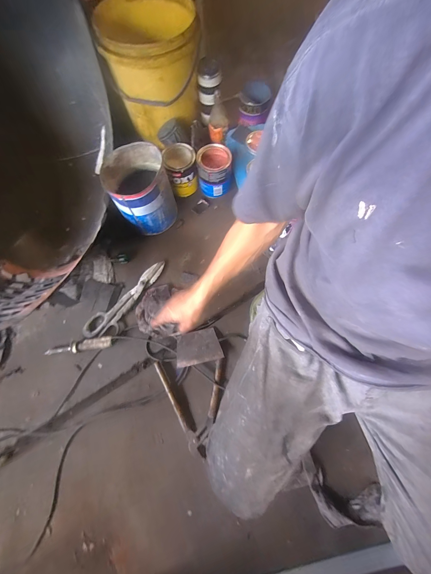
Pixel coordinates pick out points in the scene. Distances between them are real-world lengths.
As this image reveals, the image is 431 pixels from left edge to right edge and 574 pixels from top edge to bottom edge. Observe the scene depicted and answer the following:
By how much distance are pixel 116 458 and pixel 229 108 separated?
1209mm

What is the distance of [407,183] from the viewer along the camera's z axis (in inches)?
6.69

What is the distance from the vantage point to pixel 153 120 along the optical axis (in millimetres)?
789

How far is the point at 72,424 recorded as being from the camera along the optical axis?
0.610 meters

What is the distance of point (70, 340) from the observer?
0.675 meters

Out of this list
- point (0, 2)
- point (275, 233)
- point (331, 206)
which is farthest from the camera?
point (0, 2)

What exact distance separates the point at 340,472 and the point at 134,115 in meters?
1.135

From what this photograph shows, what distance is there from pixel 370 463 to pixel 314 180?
68.5 cm

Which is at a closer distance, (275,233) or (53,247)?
(275,233)

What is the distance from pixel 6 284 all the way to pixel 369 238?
2.565 ft

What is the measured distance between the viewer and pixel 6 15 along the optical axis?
0.608 m

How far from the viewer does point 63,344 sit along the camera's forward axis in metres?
0.676

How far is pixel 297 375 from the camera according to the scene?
405 millimetres

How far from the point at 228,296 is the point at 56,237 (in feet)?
1.811

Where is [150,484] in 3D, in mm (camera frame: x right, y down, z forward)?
(-155, 465, 583)

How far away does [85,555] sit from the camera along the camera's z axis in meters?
0.528

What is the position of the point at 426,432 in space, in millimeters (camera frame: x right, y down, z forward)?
(319, 220, 376)

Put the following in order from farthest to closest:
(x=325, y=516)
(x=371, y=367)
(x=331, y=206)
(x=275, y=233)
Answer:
(x=325, y=516) → (x=275, y=233) → (x=371, y=367) → (x=331, y=206)

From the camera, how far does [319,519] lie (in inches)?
21.16

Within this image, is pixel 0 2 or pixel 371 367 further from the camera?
pixel 0 2

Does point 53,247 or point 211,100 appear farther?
point 211,100

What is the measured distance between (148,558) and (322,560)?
37.0cm

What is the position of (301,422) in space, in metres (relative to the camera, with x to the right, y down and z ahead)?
(0.141, 0.223, 0.408)
